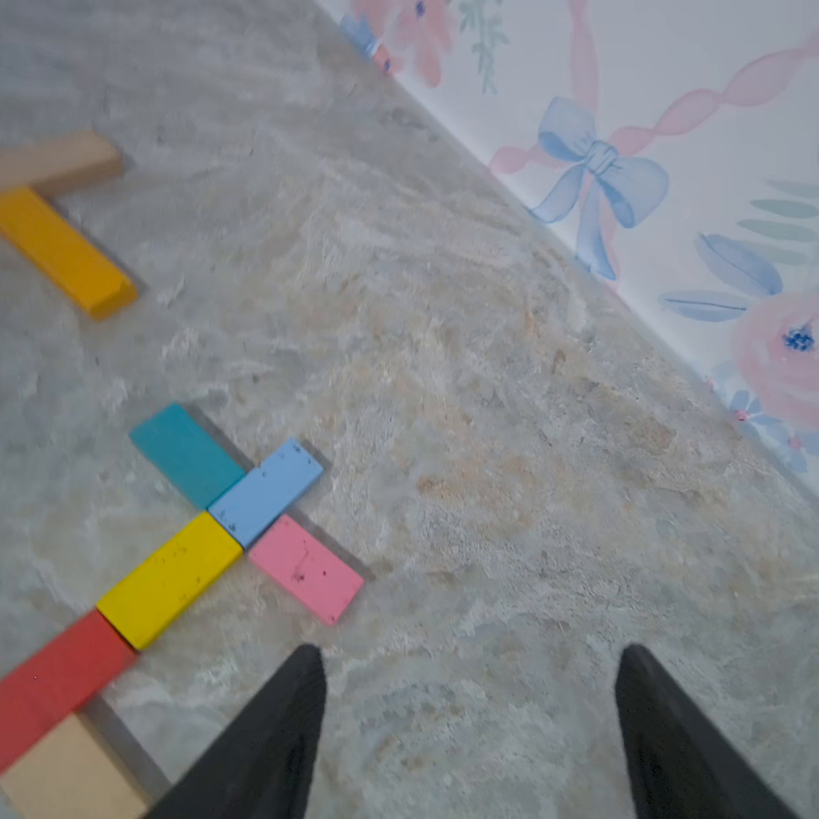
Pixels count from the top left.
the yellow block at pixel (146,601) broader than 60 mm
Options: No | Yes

No

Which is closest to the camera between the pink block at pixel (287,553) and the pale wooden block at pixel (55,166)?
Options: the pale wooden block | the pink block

the pink block

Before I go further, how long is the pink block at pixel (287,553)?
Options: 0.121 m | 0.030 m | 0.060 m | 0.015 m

0.060 m

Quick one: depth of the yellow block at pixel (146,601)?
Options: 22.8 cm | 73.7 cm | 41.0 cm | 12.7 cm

22.8 cm

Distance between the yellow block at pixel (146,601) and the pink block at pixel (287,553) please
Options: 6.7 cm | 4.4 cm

6.7 cm

